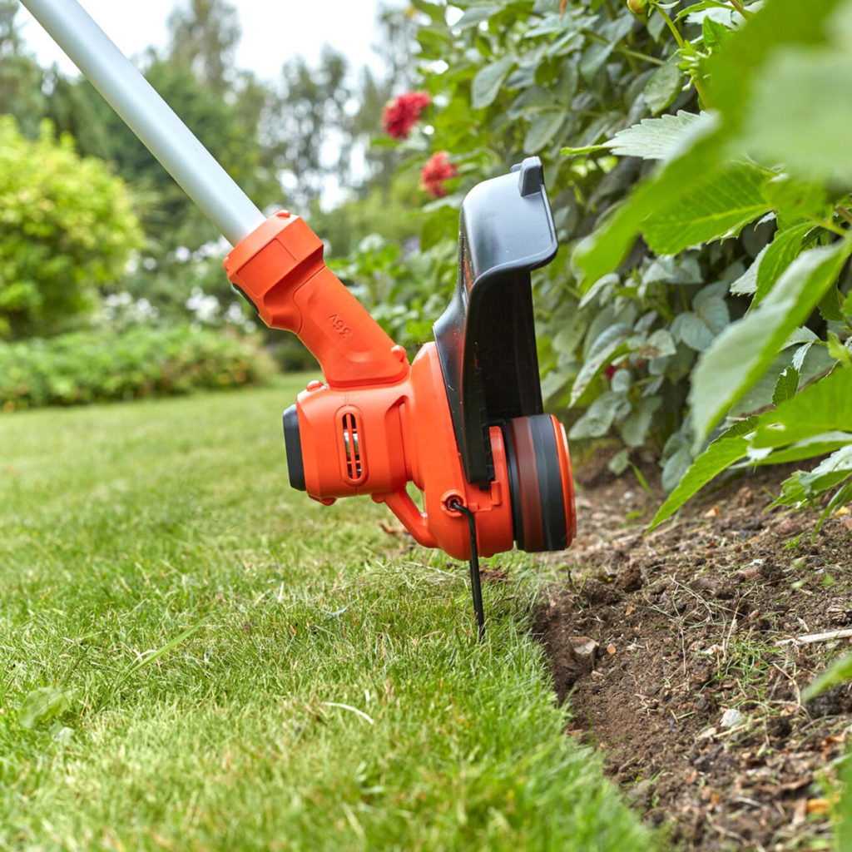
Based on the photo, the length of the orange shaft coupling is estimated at 5.5 in.
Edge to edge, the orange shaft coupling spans 2.0 in.
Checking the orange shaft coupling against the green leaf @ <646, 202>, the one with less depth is the green leaf.
